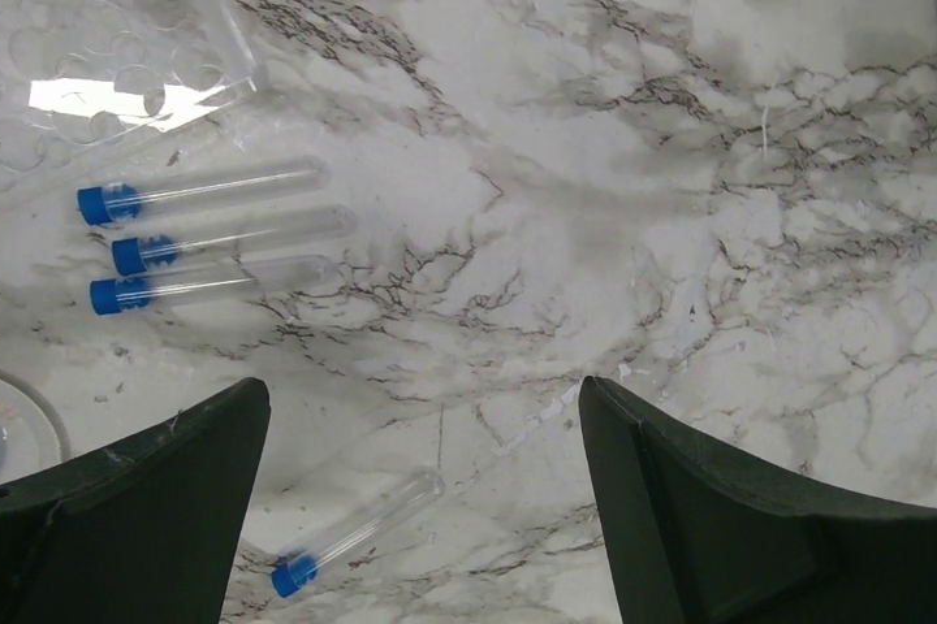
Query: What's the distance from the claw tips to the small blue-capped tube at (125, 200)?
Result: Roughly 13.0 centimeters.
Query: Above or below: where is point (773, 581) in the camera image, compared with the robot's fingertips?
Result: Below.
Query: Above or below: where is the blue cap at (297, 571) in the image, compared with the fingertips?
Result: Below.
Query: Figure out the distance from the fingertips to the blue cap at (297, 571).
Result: Roughly 14.3 centimeters.
